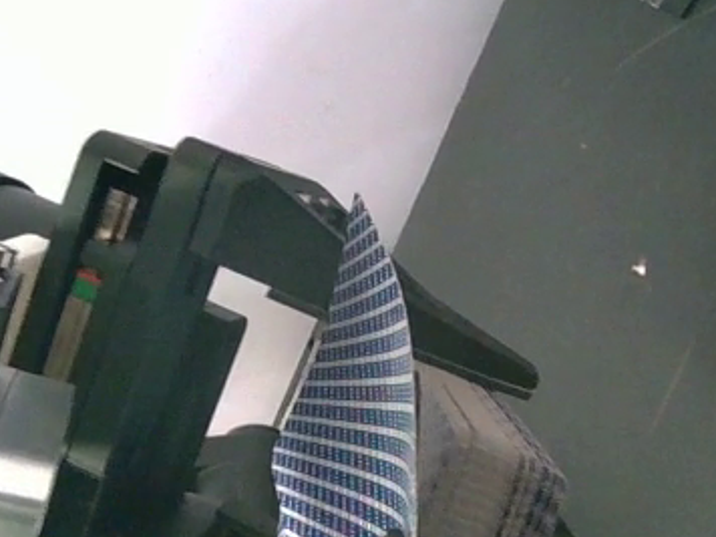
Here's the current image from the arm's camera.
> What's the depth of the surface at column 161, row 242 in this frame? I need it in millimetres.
150
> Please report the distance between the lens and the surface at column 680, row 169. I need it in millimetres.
335
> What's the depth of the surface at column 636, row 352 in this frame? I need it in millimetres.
328
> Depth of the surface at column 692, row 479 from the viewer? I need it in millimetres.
282
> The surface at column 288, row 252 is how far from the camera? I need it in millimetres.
153
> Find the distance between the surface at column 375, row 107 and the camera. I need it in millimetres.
611
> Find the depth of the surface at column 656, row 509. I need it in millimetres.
293
